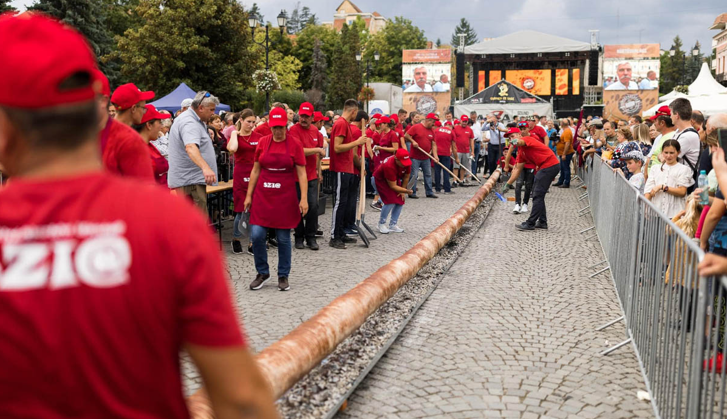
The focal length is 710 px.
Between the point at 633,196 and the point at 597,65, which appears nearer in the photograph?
the point at 633,196

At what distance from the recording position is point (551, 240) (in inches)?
428

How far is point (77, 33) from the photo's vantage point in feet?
4.38

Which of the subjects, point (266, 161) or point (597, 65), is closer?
point (266, 161)

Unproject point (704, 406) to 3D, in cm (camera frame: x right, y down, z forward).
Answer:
(148, 85, 308)

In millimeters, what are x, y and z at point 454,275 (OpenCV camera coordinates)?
(1063, 766, 8284)

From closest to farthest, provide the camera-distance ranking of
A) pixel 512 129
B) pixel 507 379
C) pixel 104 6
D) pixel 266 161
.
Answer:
pixel 507 379 → pixel 266 161 → pixel 512 129 → pixel 104 6

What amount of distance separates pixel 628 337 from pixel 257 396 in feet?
15.9

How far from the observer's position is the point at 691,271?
11.5 ft

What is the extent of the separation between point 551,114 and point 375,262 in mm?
22195

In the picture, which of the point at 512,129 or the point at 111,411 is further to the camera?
the point at 512,129

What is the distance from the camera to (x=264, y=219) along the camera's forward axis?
22.9 feet

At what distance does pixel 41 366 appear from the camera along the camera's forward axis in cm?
124

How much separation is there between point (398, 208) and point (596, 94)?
47791 mm

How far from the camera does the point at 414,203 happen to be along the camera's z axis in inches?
605

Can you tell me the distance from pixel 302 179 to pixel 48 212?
591 cm

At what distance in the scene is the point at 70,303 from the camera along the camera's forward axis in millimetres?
1228

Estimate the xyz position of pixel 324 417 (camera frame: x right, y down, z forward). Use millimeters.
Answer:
(-220, 1159, 3958)

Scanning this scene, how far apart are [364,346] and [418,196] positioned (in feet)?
38.1

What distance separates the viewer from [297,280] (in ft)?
25.0

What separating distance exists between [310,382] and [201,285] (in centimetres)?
348

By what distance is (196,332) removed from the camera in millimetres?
1297

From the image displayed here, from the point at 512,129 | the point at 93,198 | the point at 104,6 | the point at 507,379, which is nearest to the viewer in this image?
the point at 93,198
